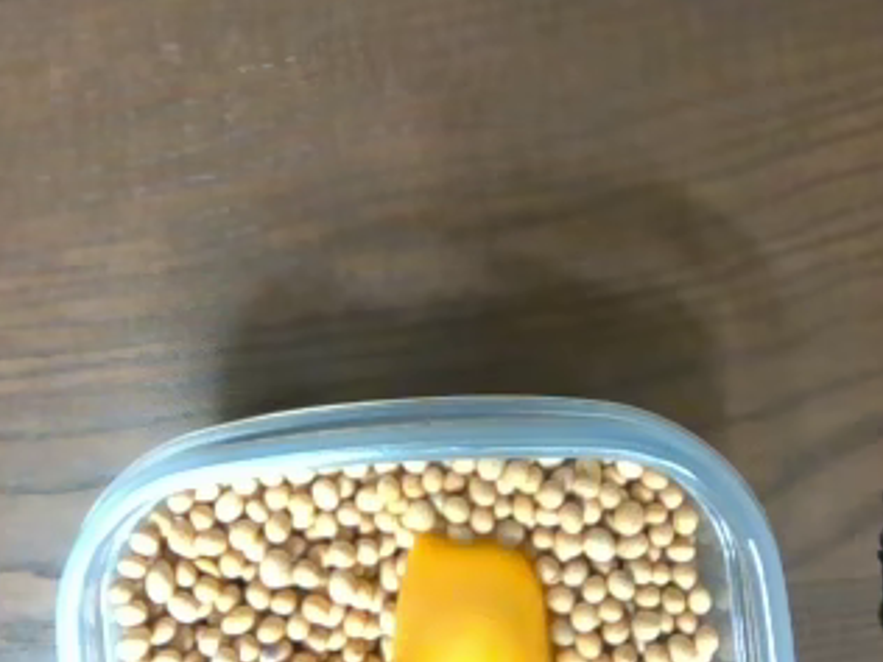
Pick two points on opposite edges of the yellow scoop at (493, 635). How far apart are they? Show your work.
Real size: about 3.3 cm
Edges: (395, 635), (546, 635)
Apparent size = 546 - 395 = 151 px
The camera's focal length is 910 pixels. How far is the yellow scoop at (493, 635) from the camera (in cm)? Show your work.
Depth = focal length * real size / apparent size = 910 * 3.3 / 151 = 19.9 cm
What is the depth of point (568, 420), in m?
0.198
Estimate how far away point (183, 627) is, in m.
0.211
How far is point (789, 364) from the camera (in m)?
0.262
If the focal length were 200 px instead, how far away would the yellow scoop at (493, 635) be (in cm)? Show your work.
Depth = focal length * real size / apparent size = 200 * 3.3 / 151 = 4.4 cm
